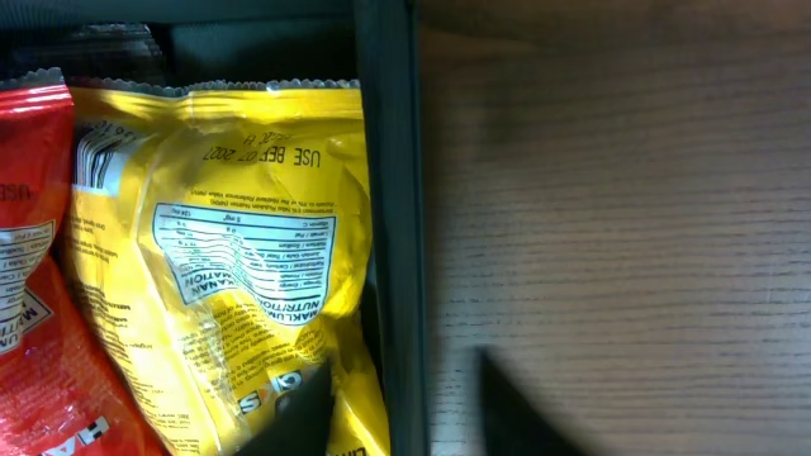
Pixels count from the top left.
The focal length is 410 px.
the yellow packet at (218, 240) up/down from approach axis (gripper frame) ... 29 millimetres up
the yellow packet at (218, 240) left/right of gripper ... left
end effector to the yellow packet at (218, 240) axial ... 13 millimetres
